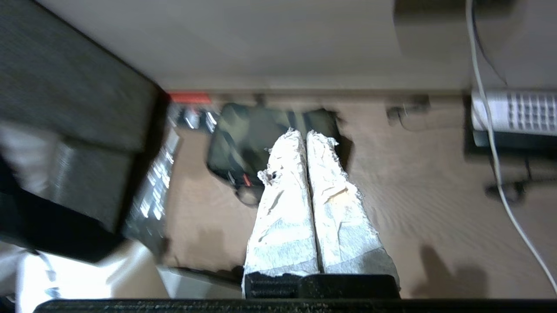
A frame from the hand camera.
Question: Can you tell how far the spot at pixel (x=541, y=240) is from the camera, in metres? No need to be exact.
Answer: 0.61 metres

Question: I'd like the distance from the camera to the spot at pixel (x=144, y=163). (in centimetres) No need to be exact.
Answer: 96 centimetres

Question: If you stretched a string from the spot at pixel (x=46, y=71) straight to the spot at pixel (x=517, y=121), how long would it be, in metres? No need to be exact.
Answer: 1.08 metres

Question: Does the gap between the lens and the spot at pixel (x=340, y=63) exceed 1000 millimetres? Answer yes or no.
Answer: no

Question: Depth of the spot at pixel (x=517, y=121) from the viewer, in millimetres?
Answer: 633 millimetres

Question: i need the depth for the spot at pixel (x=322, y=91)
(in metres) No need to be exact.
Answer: 0.81 metres

